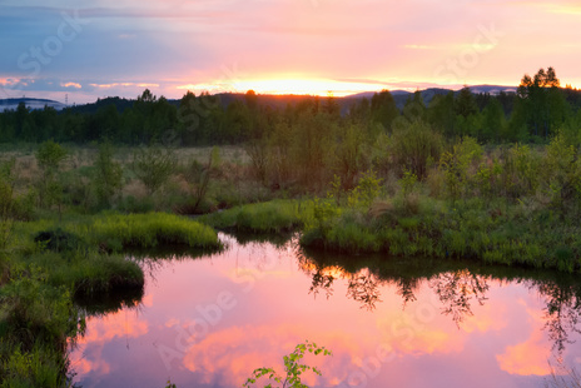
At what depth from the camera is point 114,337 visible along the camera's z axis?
11497 millimetres

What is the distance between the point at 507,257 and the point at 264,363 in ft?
30.0

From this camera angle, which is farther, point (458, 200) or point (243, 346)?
point (458, 200)

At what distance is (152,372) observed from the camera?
32.3 ft

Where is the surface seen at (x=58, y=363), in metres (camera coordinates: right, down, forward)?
(-3.89, 2.79, 9.45)

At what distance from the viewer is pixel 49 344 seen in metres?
9.93

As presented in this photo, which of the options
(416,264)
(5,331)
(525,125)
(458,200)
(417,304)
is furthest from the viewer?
(525,125)

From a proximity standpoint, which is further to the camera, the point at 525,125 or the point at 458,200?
the point at 525,125

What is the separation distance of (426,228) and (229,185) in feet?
39.5

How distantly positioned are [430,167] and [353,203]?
6.23m

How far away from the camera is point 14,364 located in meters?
8.38

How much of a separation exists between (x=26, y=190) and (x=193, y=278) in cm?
905

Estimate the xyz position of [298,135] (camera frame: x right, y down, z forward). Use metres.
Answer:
(0.41, -3.00, 26.93)

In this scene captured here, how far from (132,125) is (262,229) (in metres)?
62.9

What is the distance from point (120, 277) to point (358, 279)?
253 inches

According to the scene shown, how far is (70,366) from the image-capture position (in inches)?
391

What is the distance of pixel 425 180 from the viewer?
2352 centimetres

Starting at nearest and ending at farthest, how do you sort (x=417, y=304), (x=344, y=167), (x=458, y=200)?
1. (x=417, y=304)
2. (x=458, y=200)
3. (x=344, y=167)

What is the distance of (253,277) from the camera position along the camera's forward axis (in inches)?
621

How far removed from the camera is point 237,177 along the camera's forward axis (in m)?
28.7

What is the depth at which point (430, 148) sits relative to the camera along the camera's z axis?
25.1m

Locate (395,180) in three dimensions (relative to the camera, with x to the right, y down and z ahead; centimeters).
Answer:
(455, -65, 2355)

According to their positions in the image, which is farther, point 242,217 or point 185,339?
point 242,217
